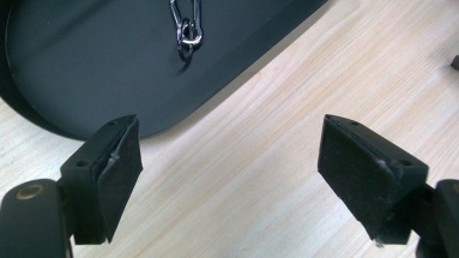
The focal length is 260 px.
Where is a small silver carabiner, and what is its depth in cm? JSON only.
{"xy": [189, 33], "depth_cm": 19.6}
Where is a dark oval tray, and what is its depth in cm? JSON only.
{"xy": [84, 66], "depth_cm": 18.4}
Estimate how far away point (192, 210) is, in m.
0.183
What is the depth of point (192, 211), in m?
0.183
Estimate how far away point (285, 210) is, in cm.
19.3
